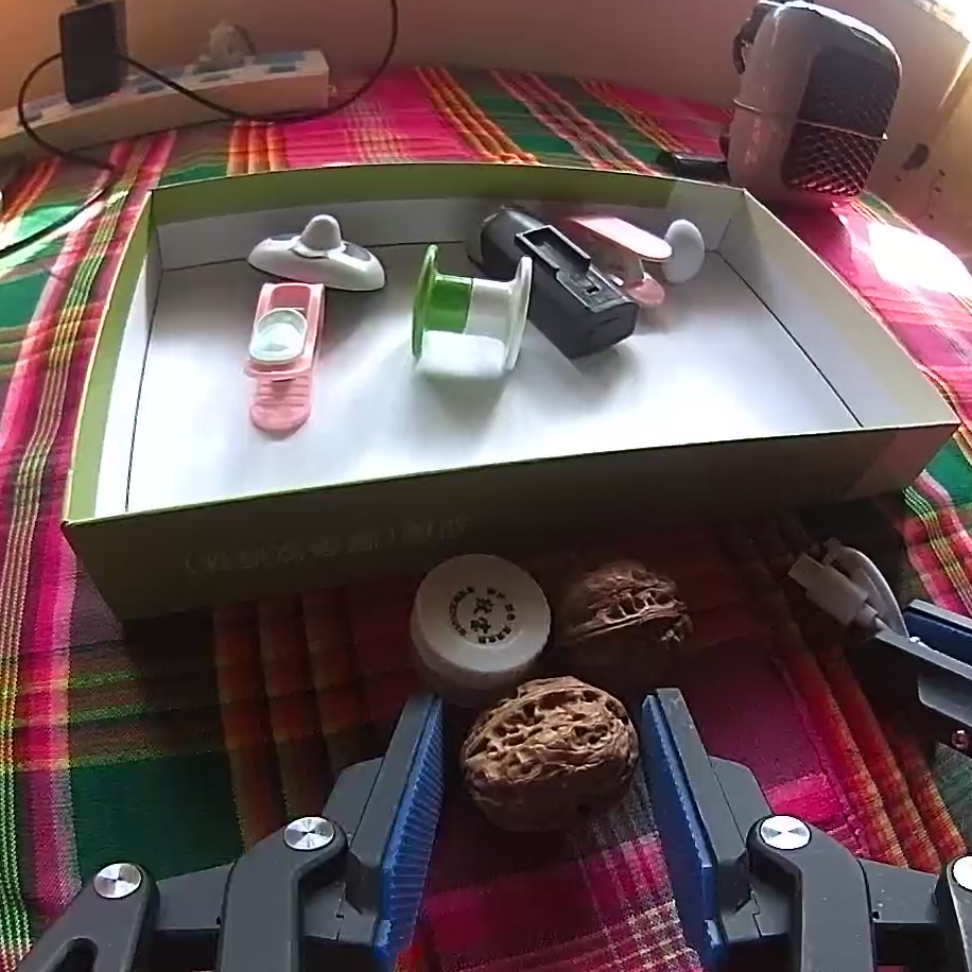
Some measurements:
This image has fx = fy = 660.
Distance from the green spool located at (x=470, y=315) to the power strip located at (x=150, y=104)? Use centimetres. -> approx. 29.7 centimetres
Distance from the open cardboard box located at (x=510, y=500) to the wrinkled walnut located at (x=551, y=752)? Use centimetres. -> approx. 5.2 centimetres
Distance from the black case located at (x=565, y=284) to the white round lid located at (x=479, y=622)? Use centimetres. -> approx. 12.1 centimetres
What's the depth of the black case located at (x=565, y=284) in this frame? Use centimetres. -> approx. 19.4 centimetres
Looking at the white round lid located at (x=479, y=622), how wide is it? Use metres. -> approx. 0.027 metres
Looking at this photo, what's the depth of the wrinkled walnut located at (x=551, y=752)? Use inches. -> approx. 4.1 inches
